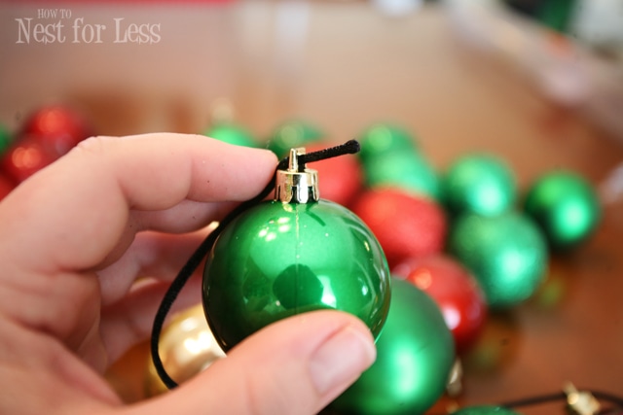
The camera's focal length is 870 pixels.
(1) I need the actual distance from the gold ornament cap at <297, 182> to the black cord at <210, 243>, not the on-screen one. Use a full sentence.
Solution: The distance separating the gold ornament cap at <297, 182> and the black cord at <210, 243> is roughly 1.2 inches.
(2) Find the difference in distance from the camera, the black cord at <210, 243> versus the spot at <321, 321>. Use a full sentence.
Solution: With the spot at <321, 321> set to zero depth, the black cord at <210, 243> sits at 1.3 inches.
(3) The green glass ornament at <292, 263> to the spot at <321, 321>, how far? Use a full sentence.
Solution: The spot at <321, 321> lies at a distance from the green glass ornament at <292, 263> of about 0.6 inches.
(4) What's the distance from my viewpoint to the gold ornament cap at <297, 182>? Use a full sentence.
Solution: The gold ornament cap at <297, 182> appears at a camera distance of 7.8 inches.
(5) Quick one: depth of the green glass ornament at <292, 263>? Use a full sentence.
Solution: The estimated depth of the green glass ornament at <292, 263> from the camera is 7.3 inches.
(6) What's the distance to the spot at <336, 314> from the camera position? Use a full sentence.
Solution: The estimated depth of the spot at <336, 314> from the camera is 7.1 inches.
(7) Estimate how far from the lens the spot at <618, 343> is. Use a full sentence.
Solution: From the look of it, the spot at <618, 343> is 12.5 inches from the camera.
